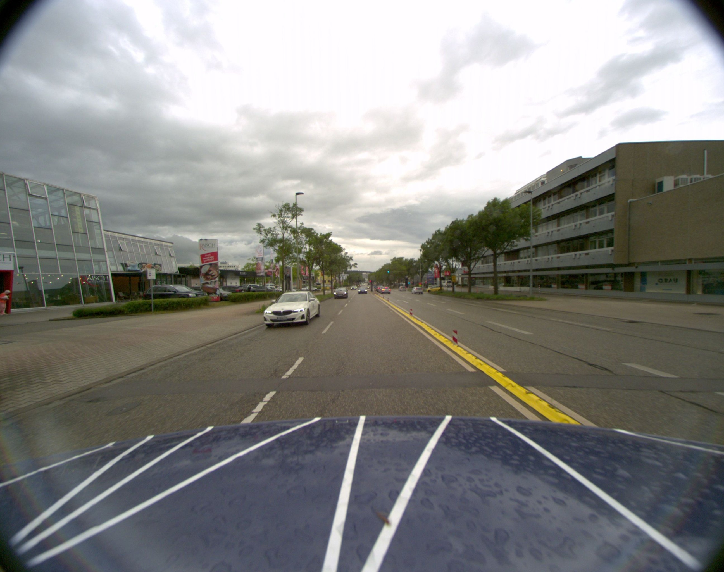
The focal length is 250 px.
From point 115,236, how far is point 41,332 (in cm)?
2671

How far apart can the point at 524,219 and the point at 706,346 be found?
22.2m

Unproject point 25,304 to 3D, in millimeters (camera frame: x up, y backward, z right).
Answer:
(-1235, -20890, -27752)

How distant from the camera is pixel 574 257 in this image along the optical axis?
33.5m

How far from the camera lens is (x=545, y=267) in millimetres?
39308

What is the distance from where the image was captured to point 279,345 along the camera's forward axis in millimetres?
7666

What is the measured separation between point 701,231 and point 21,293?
56940 millimetres

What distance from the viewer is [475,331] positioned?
919 centimetres

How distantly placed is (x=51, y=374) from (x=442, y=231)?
3943 cm

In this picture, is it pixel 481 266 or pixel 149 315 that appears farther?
pixel 481 266

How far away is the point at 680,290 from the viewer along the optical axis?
23873 millimetres

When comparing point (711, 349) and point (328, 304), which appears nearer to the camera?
point (711, 349)

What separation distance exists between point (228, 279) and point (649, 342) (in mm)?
55142

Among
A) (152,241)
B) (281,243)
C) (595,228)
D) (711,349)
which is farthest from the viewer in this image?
(152,241)

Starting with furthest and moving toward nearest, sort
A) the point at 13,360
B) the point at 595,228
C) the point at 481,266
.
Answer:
1. the point at 481,266
2. the point at 595,228
3. the point at 13,360

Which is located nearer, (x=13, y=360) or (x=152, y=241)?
(x=13, y=360)

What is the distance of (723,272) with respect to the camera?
20.9 meters

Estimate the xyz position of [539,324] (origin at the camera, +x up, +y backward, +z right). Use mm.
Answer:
(-1508, -10641, 7363)

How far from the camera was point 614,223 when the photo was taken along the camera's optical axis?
28063 mm

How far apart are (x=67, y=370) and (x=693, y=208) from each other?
3985 centimetres

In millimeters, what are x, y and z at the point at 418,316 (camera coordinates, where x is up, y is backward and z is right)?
(-1458, -13519, 2952)

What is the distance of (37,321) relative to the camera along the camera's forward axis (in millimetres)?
15243

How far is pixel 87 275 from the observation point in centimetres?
2554
